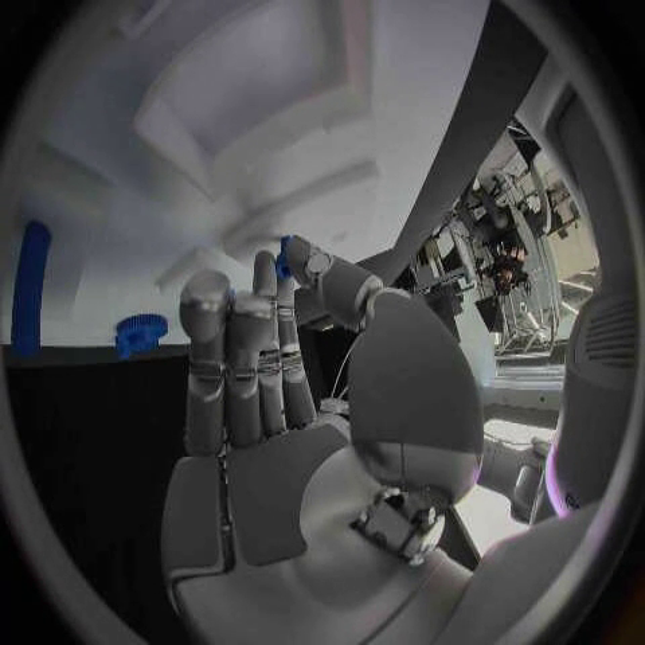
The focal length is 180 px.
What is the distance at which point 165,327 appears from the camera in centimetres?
16.5

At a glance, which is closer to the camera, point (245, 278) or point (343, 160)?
point (343, 160)

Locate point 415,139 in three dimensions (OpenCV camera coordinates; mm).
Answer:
(63, -94, 83)

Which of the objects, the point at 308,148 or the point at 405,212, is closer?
the point at 308,148

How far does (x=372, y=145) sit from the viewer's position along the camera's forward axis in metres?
0.084

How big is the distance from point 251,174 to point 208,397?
3.49 inches

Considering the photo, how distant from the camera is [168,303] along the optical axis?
14.7cm

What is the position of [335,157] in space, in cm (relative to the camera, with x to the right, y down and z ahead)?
(1.0, -7.4, 8.6)

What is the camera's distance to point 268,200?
0.323ft

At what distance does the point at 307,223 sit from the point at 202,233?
7.4 cm

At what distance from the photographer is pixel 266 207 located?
0.338 feet

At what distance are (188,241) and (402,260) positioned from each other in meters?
0.370

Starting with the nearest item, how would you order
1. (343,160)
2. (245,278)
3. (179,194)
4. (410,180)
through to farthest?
(179,194) < (343,160) < (410,180) < (245,278)

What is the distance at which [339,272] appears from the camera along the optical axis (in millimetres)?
85

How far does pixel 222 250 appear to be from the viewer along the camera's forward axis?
0.393 feet

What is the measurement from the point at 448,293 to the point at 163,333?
1548mm

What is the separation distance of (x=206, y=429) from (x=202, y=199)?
0.092 metres

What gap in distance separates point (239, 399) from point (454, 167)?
222 millimetres

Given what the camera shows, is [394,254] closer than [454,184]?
No

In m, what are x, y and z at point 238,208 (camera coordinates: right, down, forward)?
(-0.048, -0.054, 0.095)

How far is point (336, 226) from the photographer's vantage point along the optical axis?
14.7cm

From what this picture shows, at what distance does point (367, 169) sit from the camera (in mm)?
100

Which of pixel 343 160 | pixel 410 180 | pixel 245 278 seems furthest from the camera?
pixel 245 278
